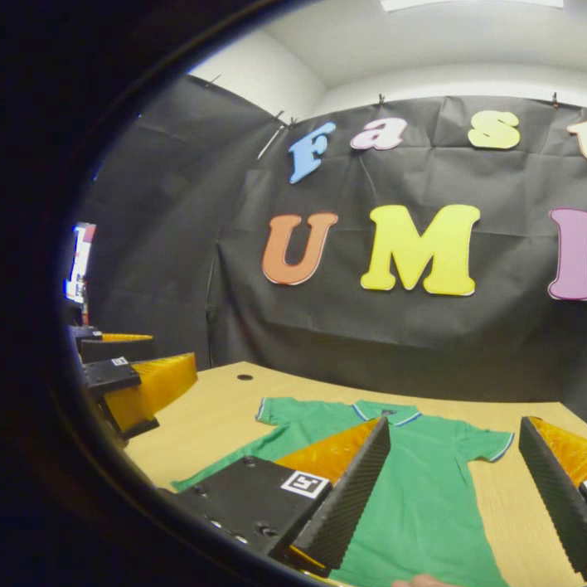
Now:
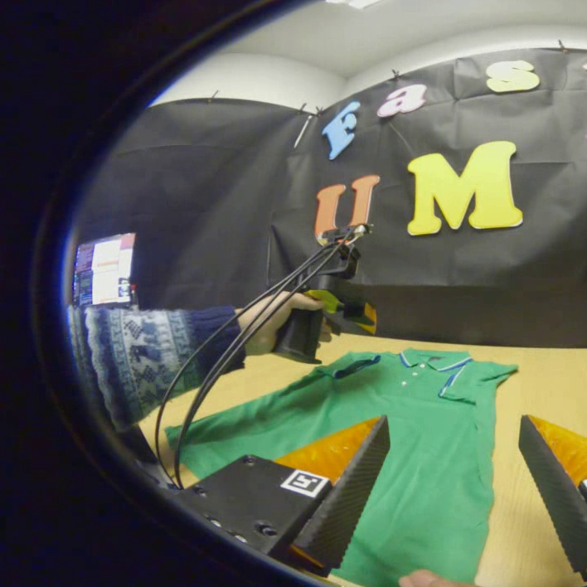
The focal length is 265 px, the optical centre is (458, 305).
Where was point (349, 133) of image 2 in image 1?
[316, 159]
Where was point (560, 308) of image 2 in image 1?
[497, 370]
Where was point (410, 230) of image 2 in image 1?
[363, 282]
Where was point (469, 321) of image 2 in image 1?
[413, 376]
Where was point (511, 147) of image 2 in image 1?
[476, 213]
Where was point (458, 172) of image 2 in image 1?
[420, 231]
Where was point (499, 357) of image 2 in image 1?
[444, 411]
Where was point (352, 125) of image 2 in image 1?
[321, 150]
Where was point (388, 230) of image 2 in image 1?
[340, 278]
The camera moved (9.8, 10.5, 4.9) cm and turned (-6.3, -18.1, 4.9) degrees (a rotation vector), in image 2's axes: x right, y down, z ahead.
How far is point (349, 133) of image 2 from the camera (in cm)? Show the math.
Same point in image 1: (316, 159)
Lens distortion: too large to triangulate
Depth ≈ 84.9 cm
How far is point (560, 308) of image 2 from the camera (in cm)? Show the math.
Same point in image 1: (497, 370)
Lens distortion: too large to triangulate
Depth ≈ 64.8 cm
